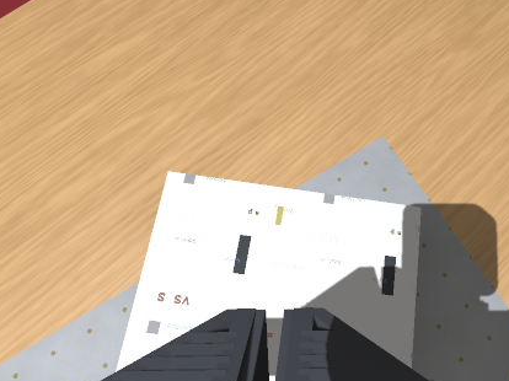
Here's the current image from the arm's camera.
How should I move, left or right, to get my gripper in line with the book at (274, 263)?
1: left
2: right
1
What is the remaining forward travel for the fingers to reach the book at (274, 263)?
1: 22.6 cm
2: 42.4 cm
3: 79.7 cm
1
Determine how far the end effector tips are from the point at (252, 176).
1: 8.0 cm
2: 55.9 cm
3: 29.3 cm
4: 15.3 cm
3
